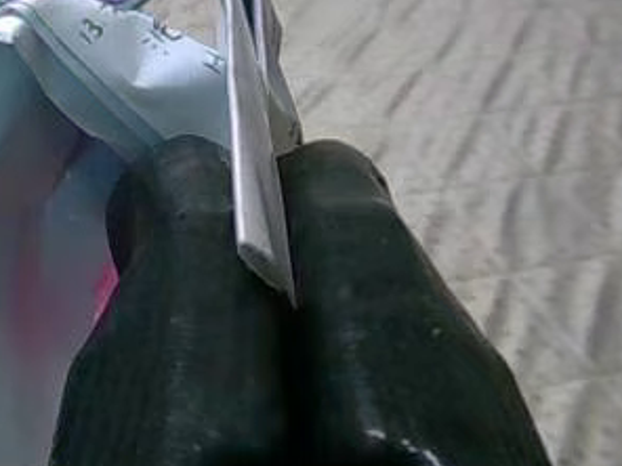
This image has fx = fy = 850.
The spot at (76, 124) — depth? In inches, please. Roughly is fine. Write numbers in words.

four inches

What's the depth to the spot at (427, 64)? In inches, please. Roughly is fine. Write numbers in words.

thirty-four inches

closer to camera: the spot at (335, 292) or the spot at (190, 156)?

the spot at (335, 292)

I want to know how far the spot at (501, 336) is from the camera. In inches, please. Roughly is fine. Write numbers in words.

twenty-four inches

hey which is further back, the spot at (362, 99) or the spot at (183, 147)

the spot at (362, 99)

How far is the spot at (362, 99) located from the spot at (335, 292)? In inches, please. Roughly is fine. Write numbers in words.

twenty-nine inches

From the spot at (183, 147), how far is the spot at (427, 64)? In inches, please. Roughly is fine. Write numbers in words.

thirty-one inches

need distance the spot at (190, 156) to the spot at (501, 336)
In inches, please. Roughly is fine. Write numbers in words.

twenty-one inches

